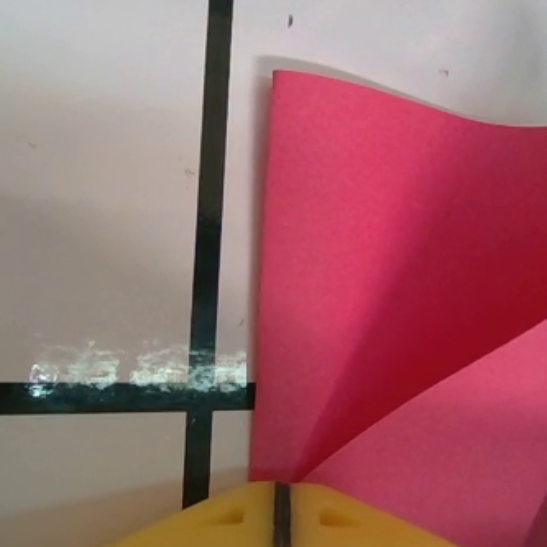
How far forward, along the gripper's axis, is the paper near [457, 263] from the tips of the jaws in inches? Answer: 1.3
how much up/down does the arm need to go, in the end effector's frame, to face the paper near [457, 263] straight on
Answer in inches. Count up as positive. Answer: 1.0
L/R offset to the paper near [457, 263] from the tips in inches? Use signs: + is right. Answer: 1.2
